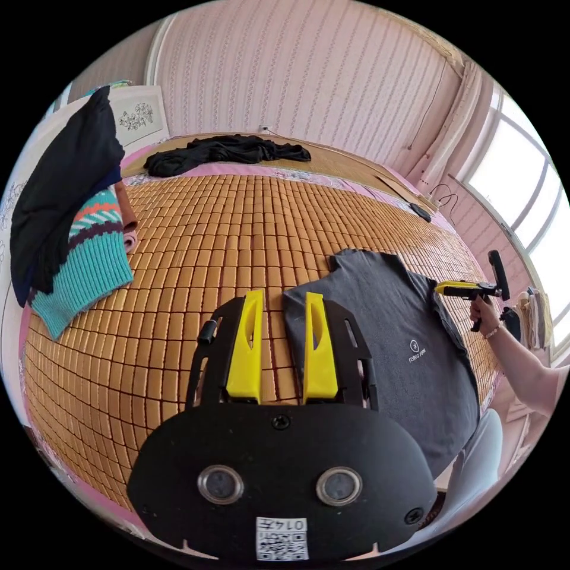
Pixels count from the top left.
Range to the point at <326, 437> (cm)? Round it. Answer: About 4 centimetres.
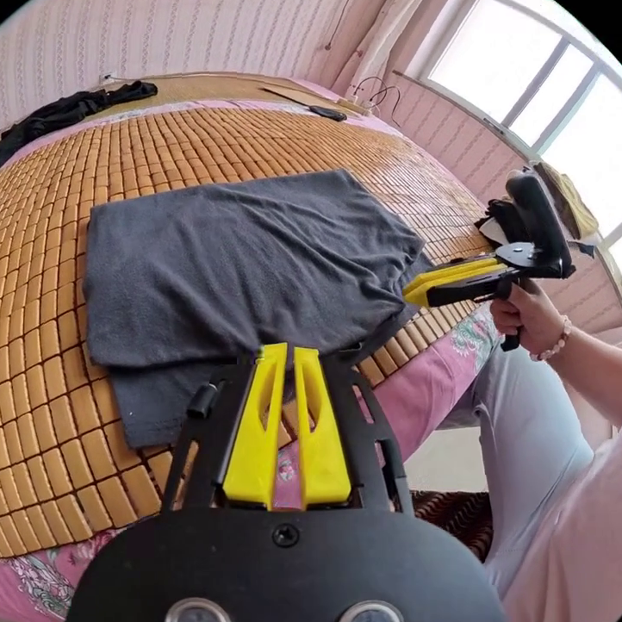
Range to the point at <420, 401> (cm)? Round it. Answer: About 28 centimetres.
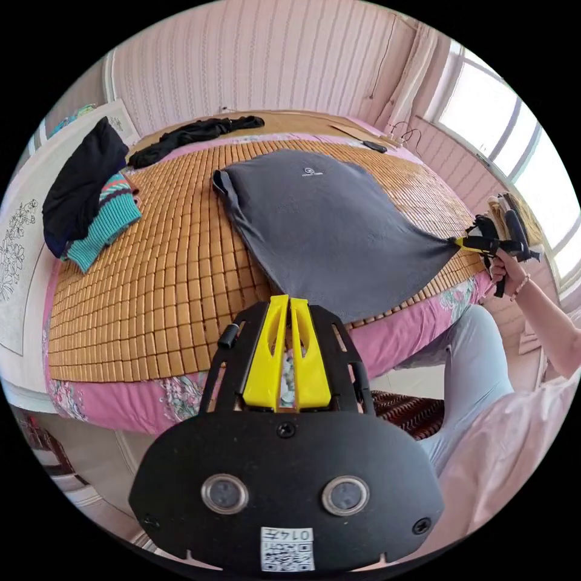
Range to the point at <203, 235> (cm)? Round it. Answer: About 35 centimetres.
